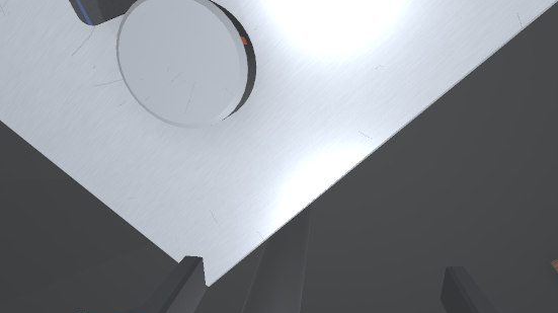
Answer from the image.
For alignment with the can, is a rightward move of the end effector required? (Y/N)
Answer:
N
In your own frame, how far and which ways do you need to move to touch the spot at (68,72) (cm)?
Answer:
Estimate: 19.6 cm left, 8.1 cm up and 13.5 cm forward.
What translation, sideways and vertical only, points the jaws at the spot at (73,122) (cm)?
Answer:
20.3 cm left and 4.4 cm up to line up with the spot at (73,122).
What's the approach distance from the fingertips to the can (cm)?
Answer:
10.0 cm ahead.
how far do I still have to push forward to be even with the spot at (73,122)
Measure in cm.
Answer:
Roughly 13.6 cm.
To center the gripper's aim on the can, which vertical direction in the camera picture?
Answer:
Direction: up.
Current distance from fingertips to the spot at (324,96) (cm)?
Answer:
Distance is 15.1 cm.
